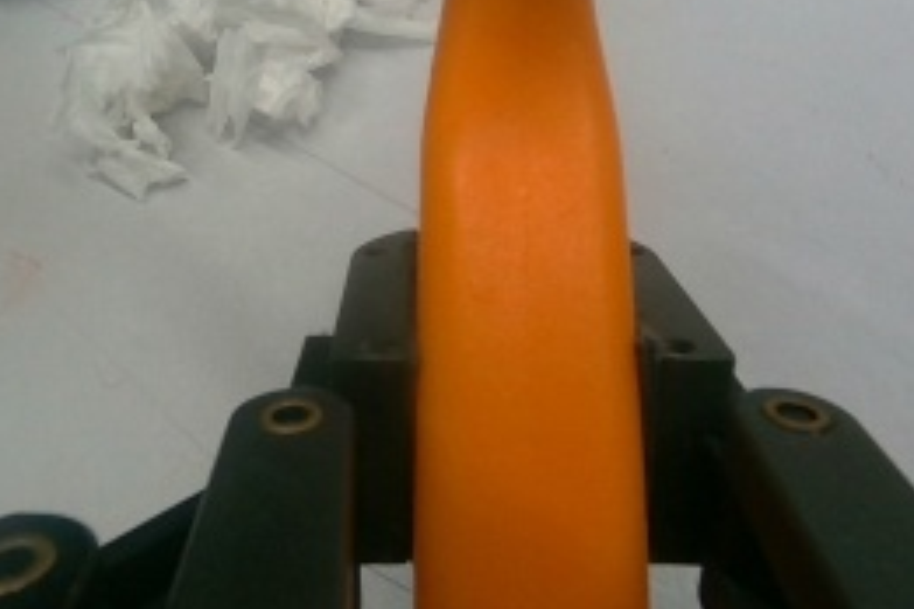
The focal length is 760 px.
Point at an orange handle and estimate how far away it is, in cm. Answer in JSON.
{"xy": [530, 516], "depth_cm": 7.0}
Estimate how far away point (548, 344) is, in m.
0.076
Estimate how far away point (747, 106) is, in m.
0.237
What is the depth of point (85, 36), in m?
0.266
